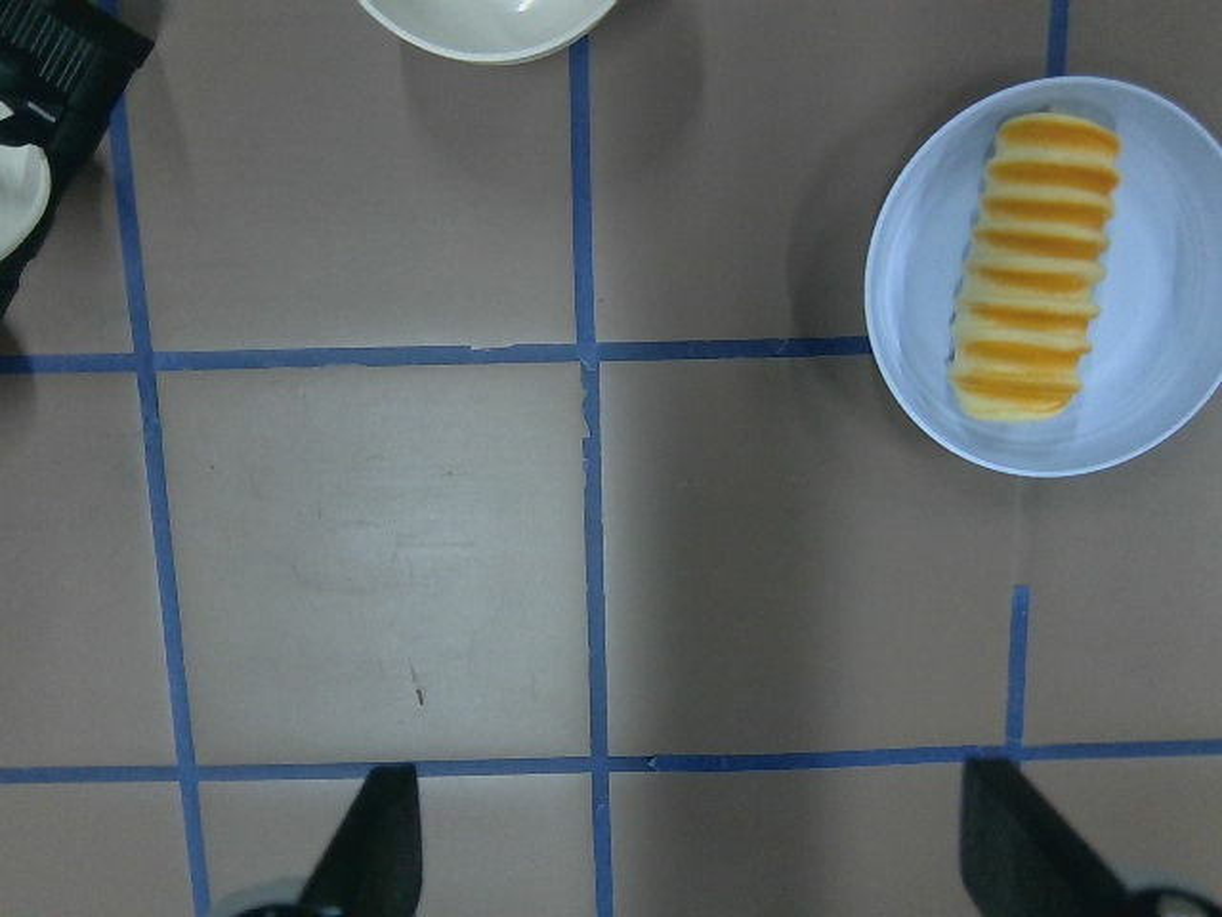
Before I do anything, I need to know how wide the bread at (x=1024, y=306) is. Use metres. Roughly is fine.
roughly 0.06 m

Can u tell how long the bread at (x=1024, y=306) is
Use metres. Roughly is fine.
roughly 0.15 m

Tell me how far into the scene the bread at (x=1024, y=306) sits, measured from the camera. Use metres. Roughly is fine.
roughly 0.43 m

